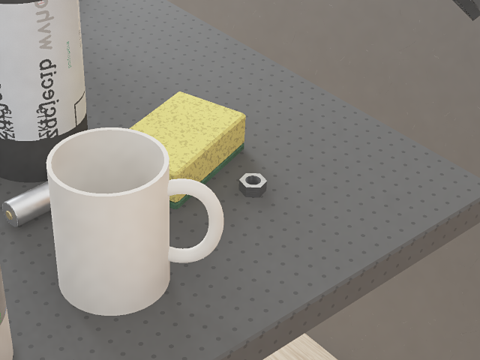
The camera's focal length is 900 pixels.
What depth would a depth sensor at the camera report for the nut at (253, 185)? 71.3 cm
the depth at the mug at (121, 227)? 56.2 cm
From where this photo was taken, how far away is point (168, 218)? 59.9 cm
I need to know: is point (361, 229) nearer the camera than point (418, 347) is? yes
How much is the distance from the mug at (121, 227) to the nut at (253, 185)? 17.5 cm
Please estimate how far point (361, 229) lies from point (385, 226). 1.9 cm
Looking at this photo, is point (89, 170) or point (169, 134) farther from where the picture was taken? point (169, 134)
